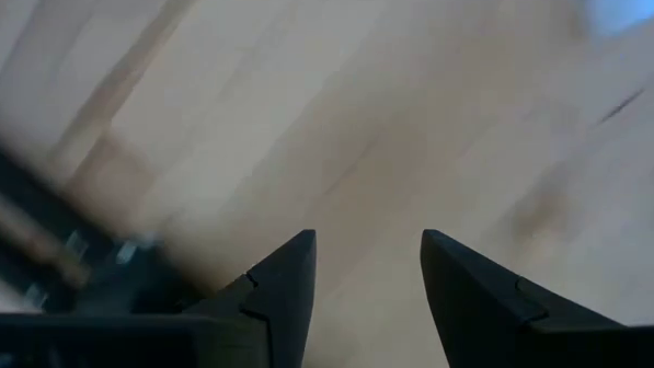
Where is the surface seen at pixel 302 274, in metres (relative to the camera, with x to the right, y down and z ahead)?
(-0.006, 0.021, 0.083)

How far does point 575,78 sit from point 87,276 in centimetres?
34.6

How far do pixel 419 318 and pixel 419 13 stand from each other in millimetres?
205

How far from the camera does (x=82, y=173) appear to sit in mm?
245

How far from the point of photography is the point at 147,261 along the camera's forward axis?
0.759ft

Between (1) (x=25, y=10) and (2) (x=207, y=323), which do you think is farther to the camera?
(1) (x=25, y=10)

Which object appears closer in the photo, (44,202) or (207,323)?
(207,323)

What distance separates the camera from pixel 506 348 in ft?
0.20

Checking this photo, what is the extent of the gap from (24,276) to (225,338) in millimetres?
289

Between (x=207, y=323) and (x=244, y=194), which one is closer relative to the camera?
(x=207, y=323)

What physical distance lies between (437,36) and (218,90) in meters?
0.14

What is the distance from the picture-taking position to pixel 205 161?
240 millimetres

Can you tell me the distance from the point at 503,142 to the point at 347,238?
12.0 centimetres

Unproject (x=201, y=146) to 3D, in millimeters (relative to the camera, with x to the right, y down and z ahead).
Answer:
(-85, -25, 238)

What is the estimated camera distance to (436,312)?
9.1 cm

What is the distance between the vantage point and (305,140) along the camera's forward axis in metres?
0.23

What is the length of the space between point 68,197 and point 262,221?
14.0 cm

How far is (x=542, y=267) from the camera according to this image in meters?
0.24

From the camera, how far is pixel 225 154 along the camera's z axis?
238 millimetres

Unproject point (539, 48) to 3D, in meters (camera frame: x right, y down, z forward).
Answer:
(0.130, -0.083, 0.216)

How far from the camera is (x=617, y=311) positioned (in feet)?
0.81
